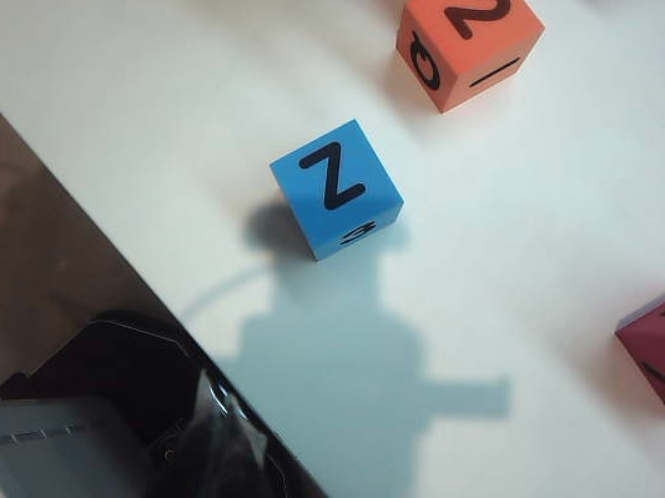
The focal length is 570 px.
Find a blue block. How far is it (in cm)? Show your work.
Position in the image: (342, 195)
Edges: (293, 213), (381, 166)
Size in the image = √((381 - 293)² + (213 - 166)²) = 100 px
Actual size ≈ 4.9 cm
Distance from the camera = focal length · actual size / size in the image = 570 · 4.9 / 100 = 27.9 cm
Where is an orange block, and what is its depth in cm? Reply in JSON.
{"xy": [469, 30], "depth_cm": 28.9}
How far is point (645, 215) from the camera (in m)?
0.308
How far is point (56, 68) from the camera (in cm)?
37.1
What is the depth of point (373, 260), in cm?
31.9
